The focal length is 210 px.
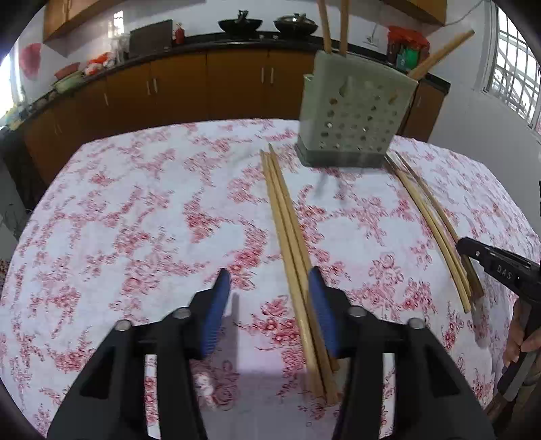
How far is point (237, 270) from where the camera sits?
15.9cm

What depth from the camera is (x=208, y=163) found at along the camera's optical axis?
249 millimetres

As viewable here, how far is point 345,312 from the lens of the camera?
0.257 ft

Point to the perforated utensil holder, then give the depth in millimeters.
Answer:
[352,112], 202 millimeters

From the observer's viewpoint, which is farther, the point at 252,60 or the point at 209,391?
the point at 252,60

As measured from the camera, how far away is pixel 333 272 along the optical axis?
162 mm

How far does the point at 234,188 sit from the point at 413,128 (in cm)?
191.6

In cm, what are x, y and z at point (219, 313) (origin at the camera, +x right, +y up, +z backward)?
(-2.4, -4.5, -9.1)

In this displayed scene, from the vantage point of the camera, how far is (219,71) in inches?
40.73

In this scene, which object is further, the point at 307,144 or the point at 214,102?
the point at 214,102

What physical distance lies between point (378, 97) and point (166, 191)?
0.266m

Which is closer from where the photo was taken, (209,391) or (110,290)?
(209,391)

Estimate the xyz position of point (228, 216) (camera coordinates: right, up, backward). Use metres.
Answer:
(-0.039, 0.003, -0.195)

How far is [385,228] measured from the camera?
0.197m

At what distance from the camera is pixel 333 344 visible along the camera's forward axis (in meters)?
0.068

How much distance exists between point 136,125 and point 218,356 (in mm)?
1643

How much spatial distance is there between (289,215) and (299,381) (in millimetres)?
140

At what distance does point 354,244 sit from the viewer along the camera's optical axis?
182mm
